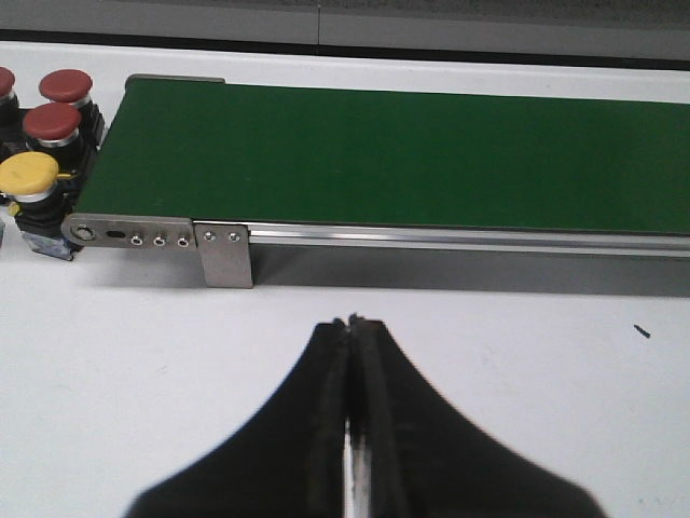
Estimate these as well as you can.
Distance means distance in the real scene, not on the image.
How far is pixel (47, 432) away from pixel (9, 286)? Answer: 120mm.
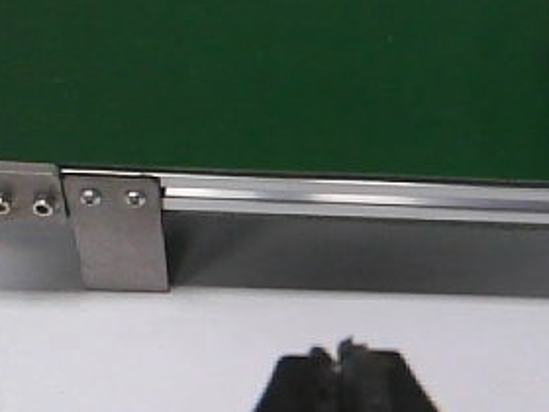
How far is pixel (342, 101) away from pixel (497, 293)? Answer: 106mm.
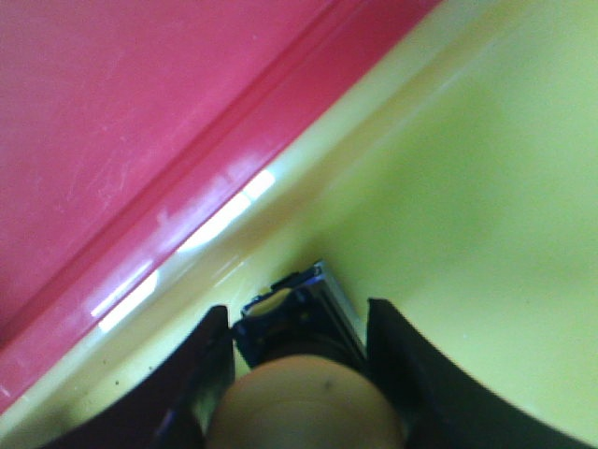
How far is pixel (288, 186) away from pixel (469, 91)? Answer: 71mm.
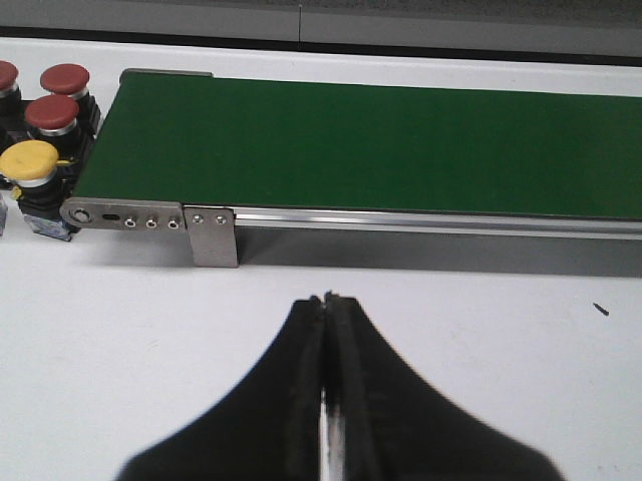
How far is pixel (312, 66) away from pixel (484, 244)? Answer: 296mm.
